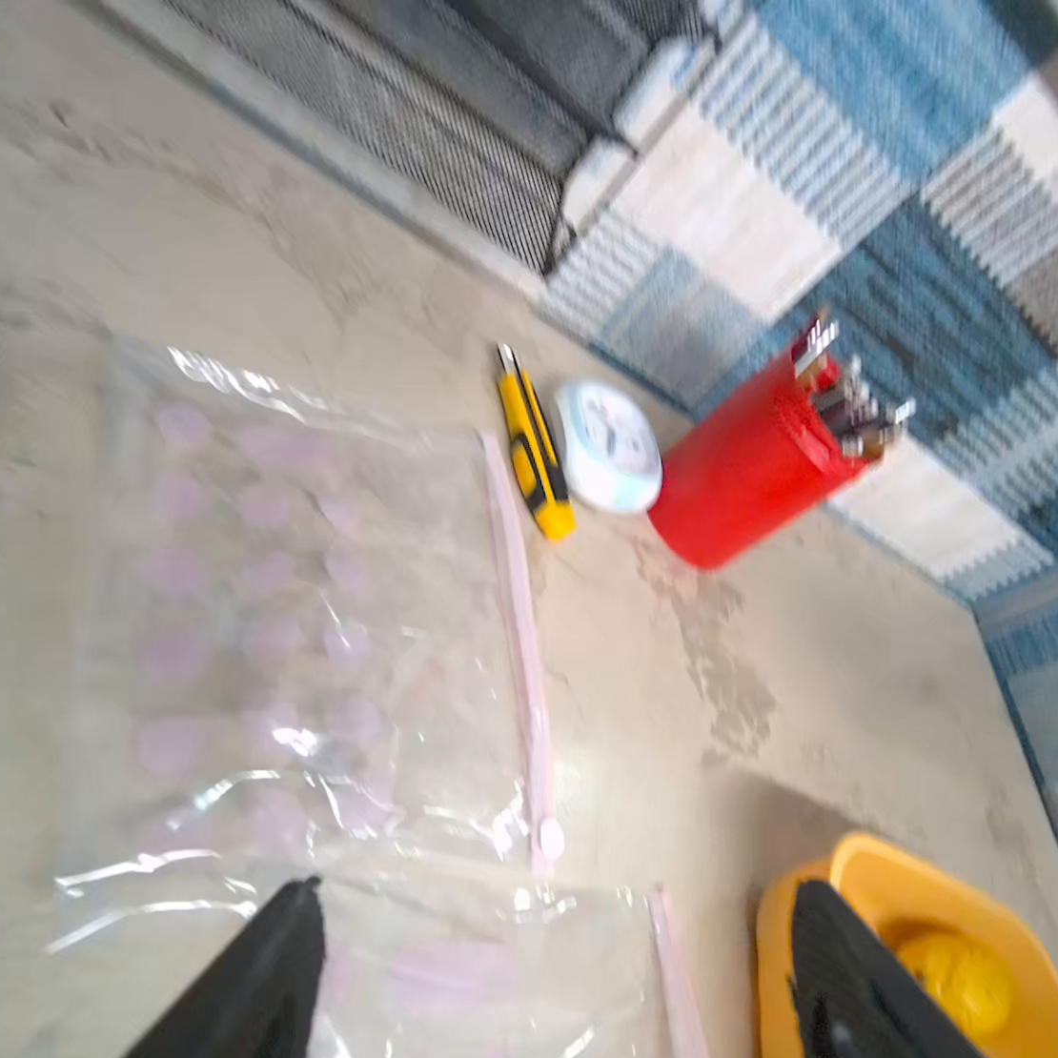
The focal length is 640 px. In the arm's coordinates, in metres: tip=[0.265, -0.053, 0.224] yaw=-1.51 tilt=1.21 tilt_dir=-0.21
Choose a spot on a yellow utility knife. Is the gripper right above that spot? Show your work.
Yellow utility knife: at (532, 442)
Going straight down, the gripper lands at: (228, 1014)
Gap right in the image: about 0.110 m
Gap up in the image: about 0.328 m
Image right, in the arm's axes = (cos(yaw), sin(yaw)) = (cos(-1.51), sin(-1.51)) = (0.061, -0.998)
Image up, in the arm's axes = (-sin(yaw), cos(yaw)) = (0.998, 0.061)
Move = gap right * image right + gap up * image up = 0.110 * (0.061, -0.998) + 0.328 * (0.998, 0.061) = (0.334, -0.090) m
Goal = tip + move = (0.265, -0.053) + (0.334, -0.090) = (0.599, -0.143) m
Length of the move = sqrt(0.334^2 + (-0.090)^2) = 0.346 m
Lined up (within 0.02 m)? 0.346 >= 0.02, so no
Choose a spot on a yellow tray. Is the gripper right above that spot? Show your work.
Yellow tray: at (906, 899)
Going straight down, the gripper lands at: (228, 1014)
Gap right in the image: about 0.386 m
Gap up in the image: about 0.067 m
Image right, in the arm's axes = (cos(yaw), sin(yaw)) = (cos(-1.51), sin(-1.51)) = (0.061, -0.998)
Image up, in the arm's axes = (-sin(yaw), cos(yaw)) = (0.998, 0.061)
Move = gap right * image right + gap up * image up = 0.386 * (0.061, -0.998) + 0.067 * (0.998, 0.061) = (0.090, -0.381) m
Goal = tip + move = (0.265, -0.053) + (0.090, -0.381) = (0.355, -0.434) m
Length of the move = sqrt(0.090^2 + (-0.381)^2) = 0.391 m
Lined up (within 0.02 m)? 0.391 >= 0.02, so no
